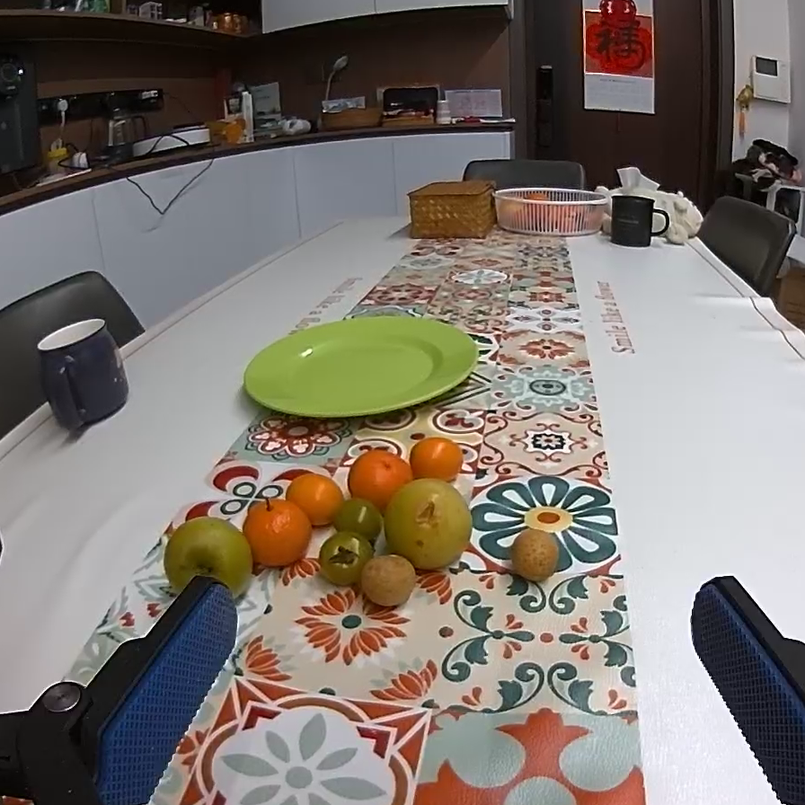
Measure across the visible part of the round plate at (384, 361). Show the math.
Physical span ~ 21.5 cm
Edge pixels: (244, 378), (476, 355)
Span in pixels = sqrt((476 - 244)**2 + (378 - 355)**2) = 233 px
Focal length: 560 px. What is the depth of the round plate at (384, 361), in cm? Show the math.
Depth = focal length * physical span / span in pixels = 560 * 21.5 / 233 = 51.7 cm
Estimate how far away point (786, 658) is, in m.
0.075
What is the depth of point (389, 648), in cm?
25.2
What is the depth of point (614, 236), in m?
1.041
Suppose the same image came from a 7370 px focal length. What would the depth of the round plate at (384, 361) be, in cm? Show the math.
Depth = focal length * physical span / span in pixels = 7370 * 21.5 / 233 = 680.1 cm
